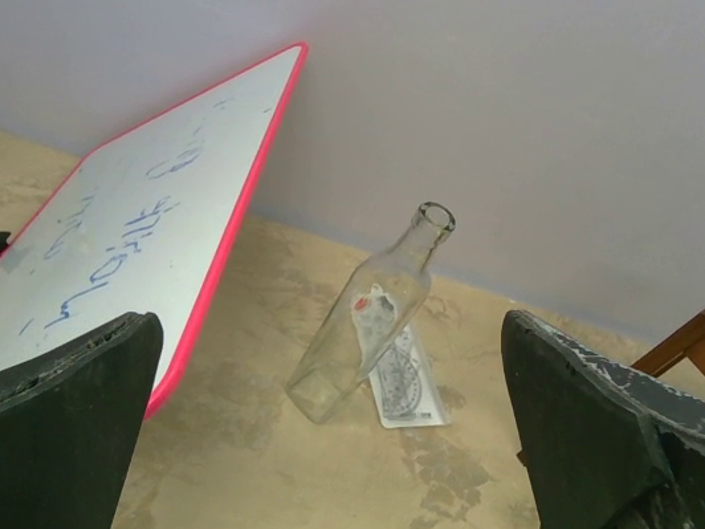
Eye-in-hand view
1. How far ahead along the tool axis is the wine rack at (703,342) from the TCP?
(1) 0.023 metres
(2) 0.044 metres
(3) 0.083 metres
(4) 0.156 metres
4
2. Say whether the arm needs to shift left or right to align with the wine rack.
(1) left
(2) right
2
